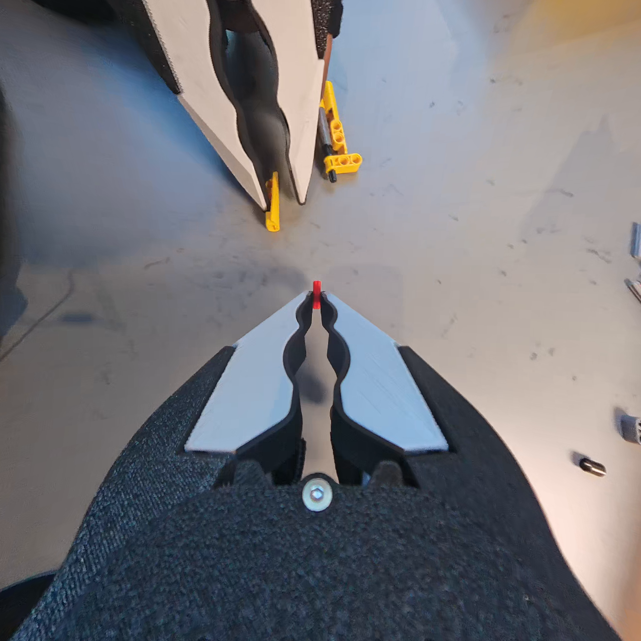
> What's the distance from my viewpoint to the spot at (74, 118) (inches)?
6.9 in, roughly.
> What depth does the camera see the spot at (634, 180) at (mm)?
That's 188 mm.
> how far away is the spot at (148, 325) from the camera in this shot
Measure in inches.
That's 6.3 in.
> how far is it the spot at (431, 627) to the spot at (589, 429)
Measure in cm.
That's roughly 19.2 cm.
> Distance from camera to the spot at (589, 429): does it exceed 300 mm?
No.
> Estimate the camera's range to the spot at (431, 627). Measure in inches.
It's roughly 1.5 in from the lens.
